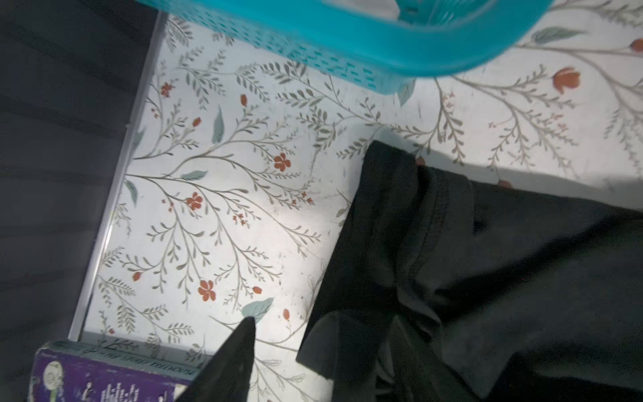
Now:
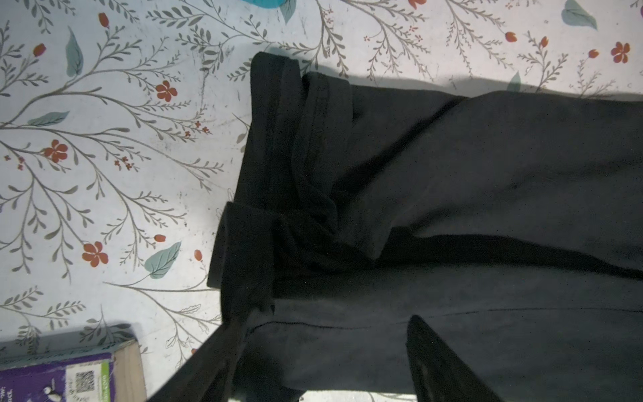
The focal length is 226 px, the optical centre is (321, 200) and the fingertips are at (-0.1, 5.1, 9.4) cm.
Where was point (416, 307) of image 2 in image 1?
out of view
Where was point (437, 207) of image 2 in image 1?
[572, 342]
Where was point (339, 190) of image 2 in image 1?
[444, 297]
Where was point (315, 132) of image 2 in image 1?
[429, 240]
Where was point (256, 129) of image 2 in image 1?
[359, 213]
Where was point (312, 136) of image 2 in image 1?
[424, 244]
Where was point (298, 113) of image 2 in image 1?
[410, 211]
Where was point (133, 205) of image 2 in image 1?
[241, 256]
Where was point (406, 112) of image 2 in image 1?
[542, 226]
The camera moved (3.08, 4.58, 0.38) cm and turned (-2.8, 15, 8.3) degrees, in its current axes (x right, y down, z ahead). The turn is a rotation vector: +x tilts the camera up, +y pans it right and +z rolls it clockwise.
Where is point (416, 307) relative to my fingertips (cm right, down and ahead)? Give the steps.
In image 1: out of view, so can't triangulate
Depth ≈ 14.0 cm
Right of the camera ≈ 5.9 cm
Down from the camera ≈ 6.2 cm
From the fingertips = (right, down, depth) - fingertips = (5.9, 6.2, 14.0) - (-0.1, 5.1, 9.4) = (6.0, 1.1, 4.6) cm
Between the fingers? no
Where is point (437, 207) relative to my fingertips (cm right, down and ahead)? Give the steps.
In image 1: (572, 342)
Lens distortion: small, but non-square pixels can throw off triangulation
Depth ≈ 16.4 cm
Right of the camera = (x - centre x) * depth / focal length = (437 - 321) * 16.4 / 226 = 8.4 cm
Down from the camera = (y - centre y) * depth / focal length = (207 - 200) * 16.4 / 226 = 0.5 cm
From the fingertips = (right, down, depth) - fingertips = (8.4, 0.5, 16.4) - (-0.1, 5.1, 9.4) = (8.5, -4.6, 7.0) cm
Between the fingers? no
